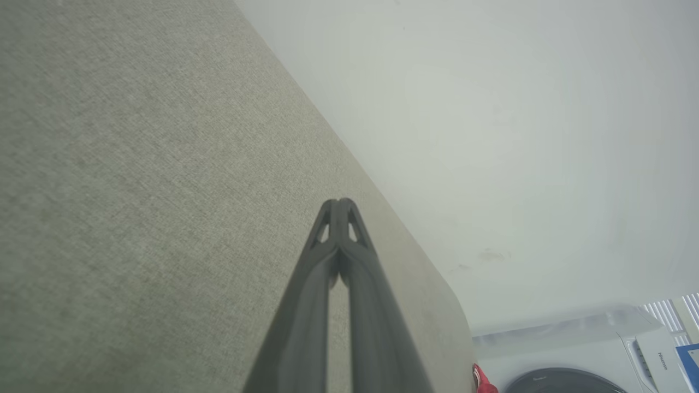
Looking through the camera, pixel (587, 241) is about 77.9 centimeters away.
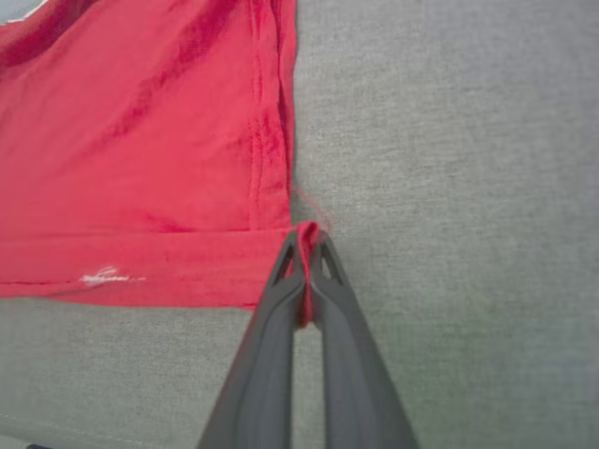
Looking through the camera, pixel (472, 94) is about 14.3 centimeters away.
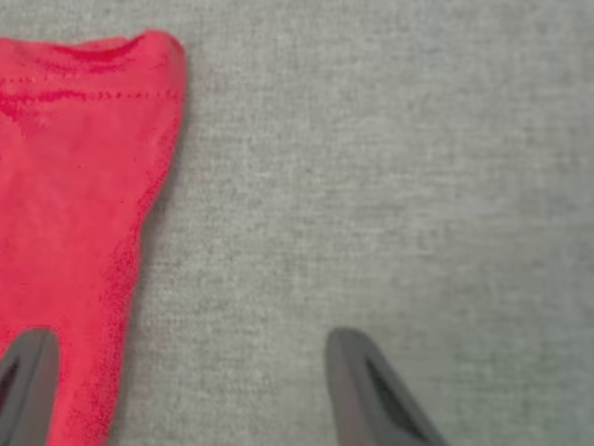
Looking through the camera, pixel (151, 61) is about 17.1 centimeters away.
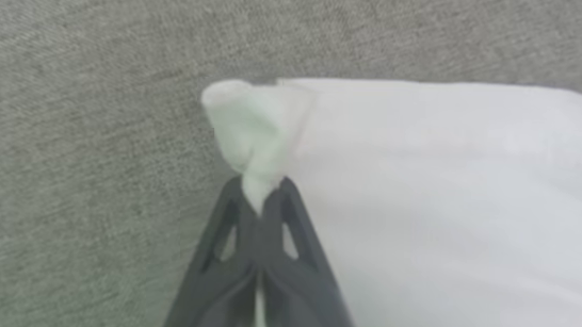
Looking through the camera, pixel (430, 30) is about 15.1 centimeters away.
